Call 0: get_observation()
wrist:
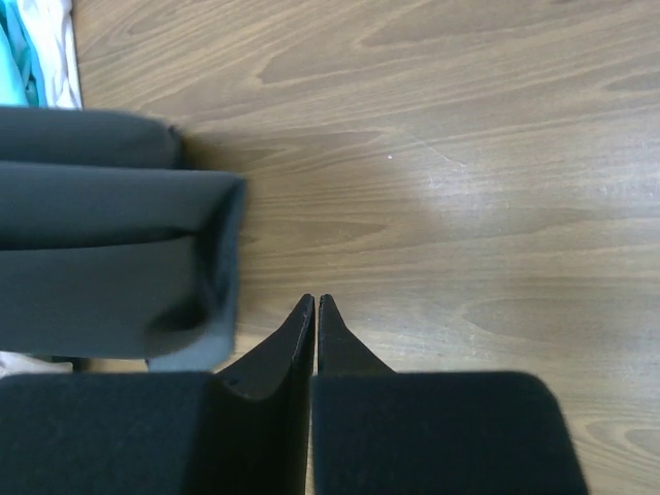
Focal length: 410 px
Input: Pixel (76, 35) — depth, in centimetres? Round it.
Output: Approximately 53 centimetres.
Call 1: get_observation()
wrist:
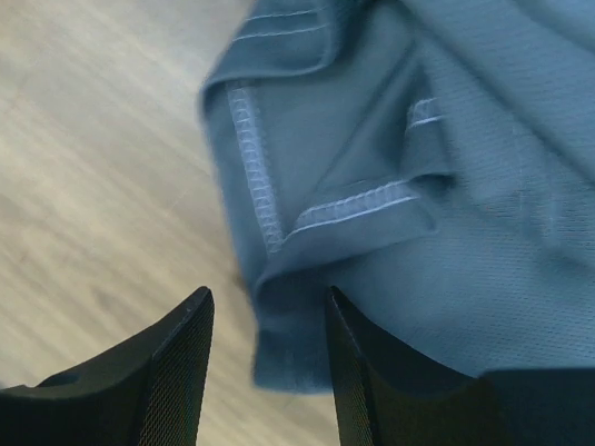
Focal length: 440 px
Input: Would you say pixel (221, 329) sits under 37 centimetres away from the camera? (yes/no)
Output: yes
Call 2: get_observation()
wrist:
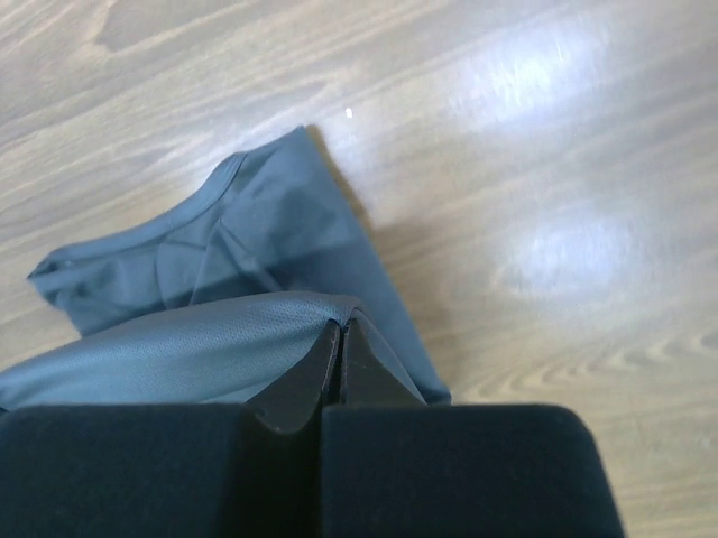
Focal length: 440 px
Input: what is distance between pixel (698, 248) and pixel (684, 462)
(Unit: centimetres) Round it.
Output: They're about 14 centimetres apart.
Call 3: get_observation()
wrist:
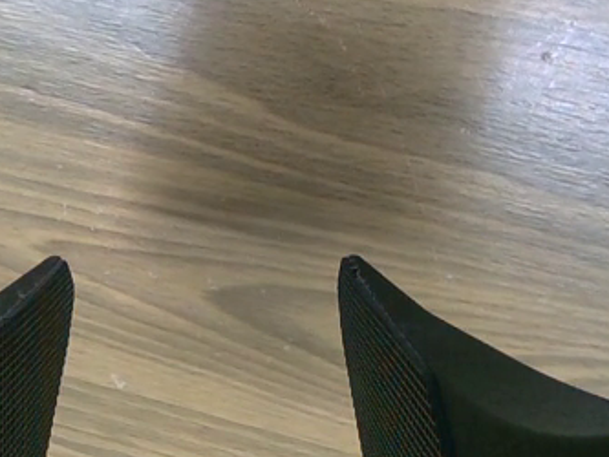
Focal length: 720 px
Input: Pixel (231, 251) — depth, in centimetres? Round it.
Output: Its depth is about 17 centimetres.
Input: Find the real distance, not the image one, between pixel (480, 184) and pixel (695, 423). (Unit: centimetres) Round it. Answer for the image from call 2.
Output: It comes to 20 centimetres.
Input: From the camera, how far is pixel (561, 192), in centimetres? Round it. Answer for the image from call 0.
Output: The camera is 25 centimetres from pixel (561, 192).
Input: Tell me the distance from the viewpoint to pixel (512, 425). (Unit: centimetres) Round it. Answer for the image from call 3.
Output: Depth: 7 centimetres.
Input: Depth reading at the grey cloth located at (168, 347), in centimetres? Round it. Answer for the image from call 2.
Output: About 17 centimetres from the camera.
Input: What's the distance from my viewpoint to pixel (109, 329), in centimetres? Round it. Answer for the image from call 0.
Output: It's roughly 27 centimetres from the lens.
